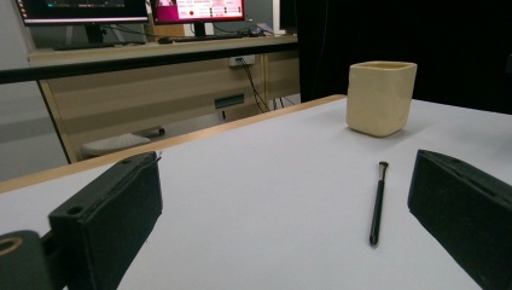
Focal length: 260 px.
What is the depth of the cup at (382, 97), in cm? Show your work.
Real size ≈ 9.7 cm
Opposite edges: (348, 95), (411, 100)
Size in pixels = √((411 − 348)² + (100 − 95)²) = 63 px
Distance from the camera = focal length × real size / size in pixels = 260 × 9.7 / 63 = 40.0 cm
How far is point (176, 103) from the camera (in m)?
1.485
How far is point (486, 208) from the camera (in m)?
0.065
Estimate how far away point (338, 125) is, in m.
0.490
